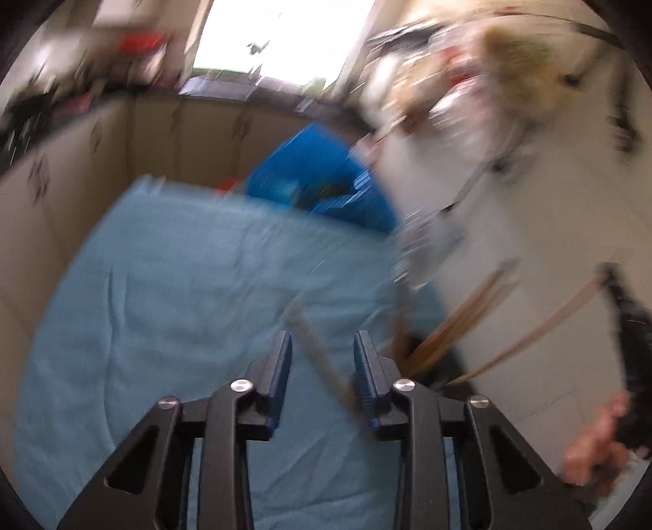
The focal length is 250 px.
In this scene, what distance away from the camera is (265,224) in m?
0.472

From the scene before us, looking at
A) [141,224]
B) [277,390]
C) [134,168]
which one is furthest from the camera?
[134,168]

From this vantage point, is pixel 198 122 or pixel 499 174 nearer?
pixel 499 174

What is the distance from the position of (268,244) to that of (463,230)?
0.509 metres

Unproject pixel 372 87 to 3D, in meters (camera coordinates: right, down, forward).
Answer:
(0.305, -1.164, 1.237)

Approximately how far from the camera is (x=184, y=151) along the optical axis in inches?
45.39

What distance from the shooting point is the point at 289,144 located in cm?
62.5

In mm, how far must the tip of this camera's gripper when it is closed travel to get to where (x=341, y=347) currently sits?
231

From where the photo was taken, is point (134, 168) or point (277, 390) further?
point (134, 168)

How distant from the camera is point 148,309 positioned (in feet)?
0.892

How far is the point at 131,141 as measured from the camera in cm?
100.5

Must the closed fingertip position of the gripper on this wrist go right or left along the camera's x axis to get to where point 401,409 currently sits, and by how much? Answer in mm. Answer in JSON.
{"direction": "right", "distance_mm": 26}

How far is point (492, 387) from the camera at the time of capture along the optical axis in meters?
0.426

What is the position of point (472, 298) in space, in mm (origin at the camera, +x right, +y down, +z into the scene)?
(174, 30, 255)

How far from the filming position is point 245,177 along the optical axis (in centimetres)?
134.5

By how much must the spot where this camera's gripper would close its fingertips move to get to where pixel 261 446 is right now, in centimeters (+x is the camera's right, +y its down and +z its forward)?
(-6.7, 15.4, 8.9)

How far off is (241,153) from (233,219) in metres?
1.010

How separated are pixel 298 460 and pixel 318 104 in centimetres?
177.6

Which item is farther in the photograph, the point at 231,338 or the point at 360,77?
the point at 360,77

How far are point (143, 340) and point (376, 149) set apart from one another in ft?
4.214

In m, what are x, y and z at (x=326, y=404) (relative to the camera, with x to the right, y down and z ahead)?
(0.003, 0.163, 0.283)

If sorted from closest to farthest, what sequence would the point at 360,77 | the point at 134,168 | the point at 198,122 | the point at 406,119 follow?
the point at 406,119 → the point at 198,122 → the point at 134,168 → the point at 360,77

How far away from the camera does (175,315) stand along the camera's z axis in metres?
0.284

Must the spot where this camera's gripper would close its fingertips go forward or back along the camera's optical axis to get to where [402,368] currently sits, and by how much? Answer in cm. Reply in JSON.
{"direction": "forward", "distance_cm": 14.3}

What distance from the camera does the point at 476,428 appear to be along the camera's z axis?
0.053m

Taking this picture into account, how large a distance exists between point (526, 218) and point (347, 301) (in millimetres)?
438

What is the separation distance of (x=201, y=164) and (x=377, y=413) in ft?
5.033
